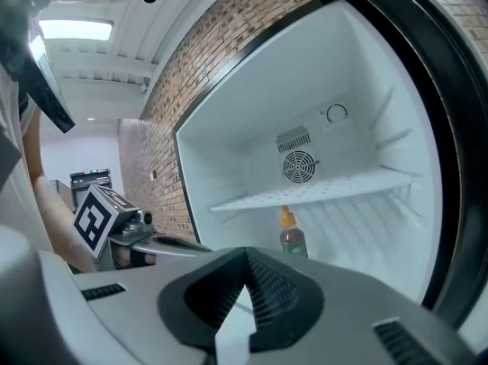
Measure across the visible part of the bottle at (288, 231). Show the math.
True size ≈ 4.6 cm
Endpoints: (280, 233), (302, 230)
Size in the image = √((302 − 280)² + (233 − 230)²) = 22 px
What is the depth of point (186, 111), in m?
0.26
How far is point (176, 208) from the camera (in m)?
1.15
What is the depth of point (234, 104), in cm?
24.1
